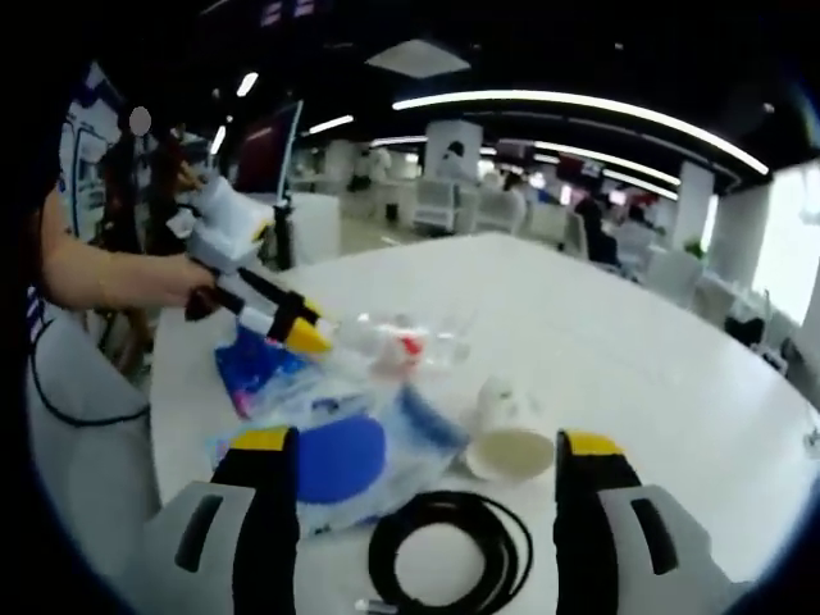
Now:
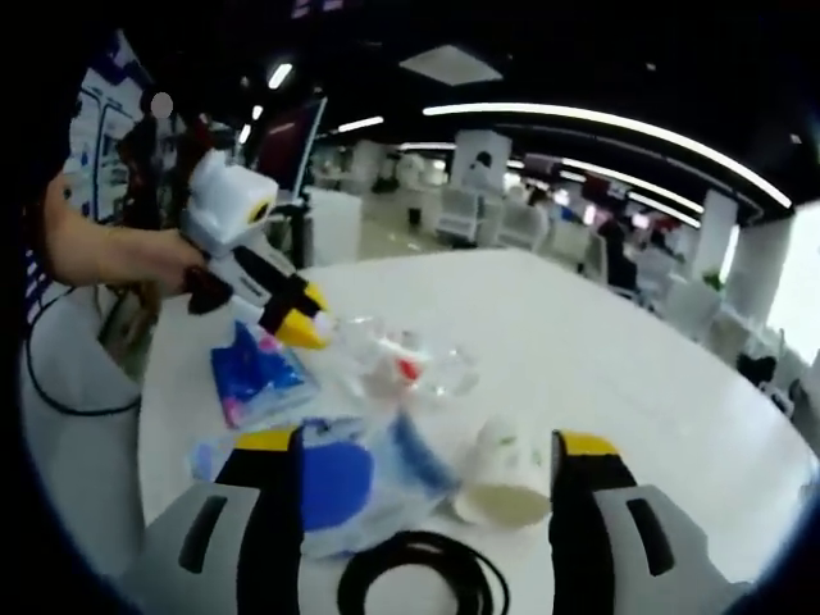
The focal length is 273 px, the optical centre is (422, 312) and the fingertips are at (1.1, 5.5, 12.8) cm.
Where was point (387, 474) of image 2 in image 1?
[399, 440]
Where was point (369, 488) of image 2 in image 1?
[383, 456]
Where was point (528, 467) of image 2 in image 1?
[528, 415]
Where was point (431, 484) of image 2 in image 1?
[441, 444]
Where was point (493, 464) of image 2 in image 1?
[496, 413]
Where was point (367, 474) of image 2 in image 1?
[379, 443]
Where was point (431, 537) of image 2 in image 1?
[448, 495]
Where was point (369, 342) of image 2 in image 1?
[368, 333]
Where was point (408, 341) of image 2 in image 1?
[402, 323]
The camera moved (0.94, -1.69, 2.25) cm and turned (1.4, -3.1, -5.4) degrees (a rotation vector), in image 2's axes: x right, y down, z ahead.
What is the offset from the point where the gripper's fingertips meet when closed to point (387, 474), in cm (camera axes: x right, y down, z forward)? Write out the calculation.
In image 1: (399, 440)
Lens distortion: too large to triangulate
Estimated depth ≈ 18.6 cm
Right of the camera ≈ -2.8 cm
Down from the camera ≈ 12.8 cm
Offset = (right, down, depth) - fingertips = (-2.8, 12.8, 18.6) - (1.1, 5.5, 12.8) = (-3.9, 7.3, 5.8) cm
Would closing now pinch that exact spot? no
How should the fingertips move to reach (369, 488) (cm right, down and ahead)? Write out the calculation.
In image 1: (383, 456)
Lens distortion: too large to triangulate
Estimated depth ≈ 17.2 cm
Right of the camera ≈ -4.0 cm
Down from the camera ≈ 13.3 cm
Offset = (right, down, depth) - fingertips = (-4.0, 13.3, 17.2) - (1.1, 5.5, 12.8) = (-5.1, 7.8, 4.4) cm
Would closing now pinch that exact spot? no
